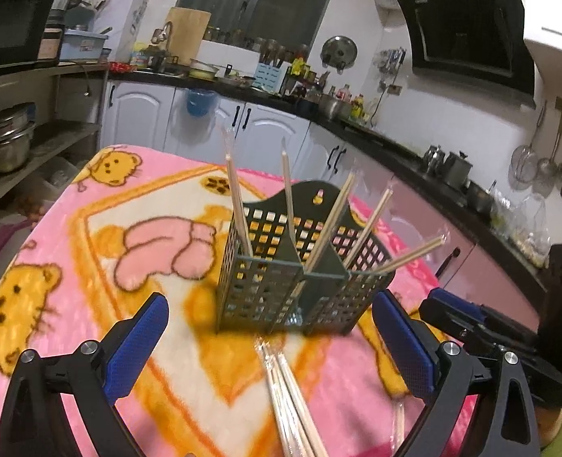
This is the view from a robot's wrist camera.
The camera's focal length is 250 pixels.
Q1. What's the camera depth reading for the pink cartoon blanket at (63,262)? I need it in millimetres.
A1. Roughly 225 millimeters.

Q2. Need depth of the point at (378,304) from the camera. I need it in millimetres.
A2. It's about 103 millimeters away.

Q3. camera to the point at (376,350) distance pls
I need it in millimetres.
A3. Looks like 294 millimeters.

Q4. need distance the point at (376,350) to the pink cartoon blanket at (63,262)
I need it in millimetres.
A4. It comes to 426 millimeters.

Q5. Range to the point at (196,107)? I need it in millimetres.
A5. Depth: 1137 millimeters.

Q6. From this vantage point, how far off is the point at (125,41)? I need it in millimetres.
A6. The camera is 1098 millimeters from the point at (125,41).

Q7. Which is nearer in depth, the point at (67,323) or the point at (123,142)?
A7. The point at (67,323) is in front.

